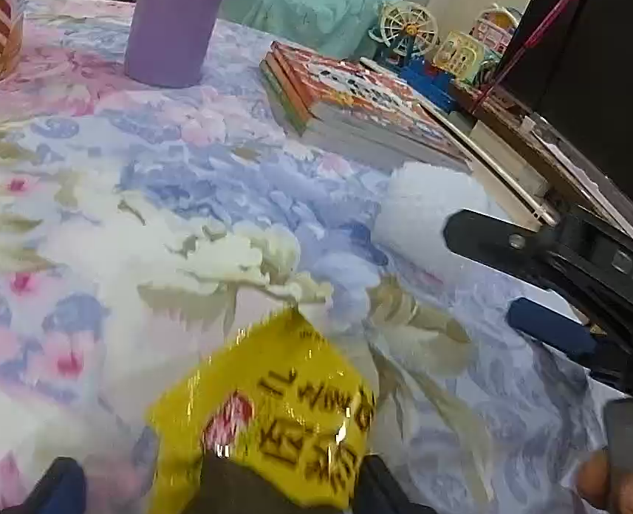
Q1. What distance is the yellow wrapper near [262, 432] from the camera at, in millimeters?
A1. ~89 millimeters

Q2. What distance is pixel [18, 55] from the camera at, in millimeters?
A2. ~267 millimeters

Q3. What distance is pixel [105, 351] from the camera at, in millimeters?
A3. ~129 millimeters

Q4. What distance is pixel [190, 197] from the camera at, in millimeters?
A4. ~213 millimeters

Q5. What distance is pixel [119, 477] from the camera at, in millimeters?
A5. ~104 millimeters

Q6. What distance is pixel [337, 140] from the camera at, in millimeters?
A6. ~328 millimeters

